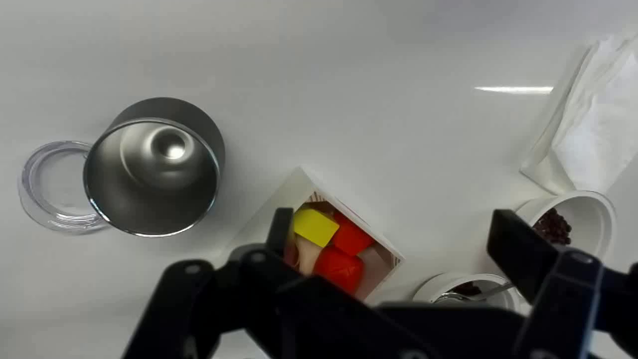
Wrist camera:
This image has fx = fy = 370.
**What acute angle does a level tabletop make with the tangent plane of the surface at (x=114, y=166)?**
roughly 87°

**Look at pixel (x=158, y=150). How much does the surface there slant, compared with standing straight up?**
roughly 72°

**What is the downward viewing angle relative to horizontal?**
roughly 66°

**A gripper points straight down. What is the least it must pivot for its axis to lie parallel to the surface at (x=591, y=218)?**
roughly 34°

